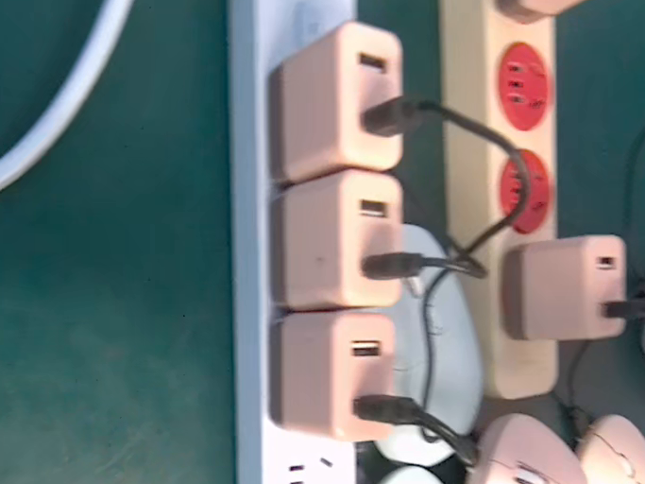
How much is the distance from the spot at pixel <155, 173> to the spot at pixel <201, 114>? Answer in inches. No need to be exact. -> 1 inch
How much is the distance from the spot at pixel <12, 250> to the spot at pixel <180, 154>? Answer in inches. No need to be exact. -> 3 inches
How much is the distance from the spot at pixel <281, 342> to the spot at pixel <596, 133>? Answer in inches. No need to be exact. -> 10 inches
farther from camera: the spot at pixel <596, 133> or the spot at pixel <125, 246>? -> The spot at pixel <596, 133>
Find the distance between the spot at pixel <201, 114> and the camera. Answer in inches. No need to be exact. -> 10 inches
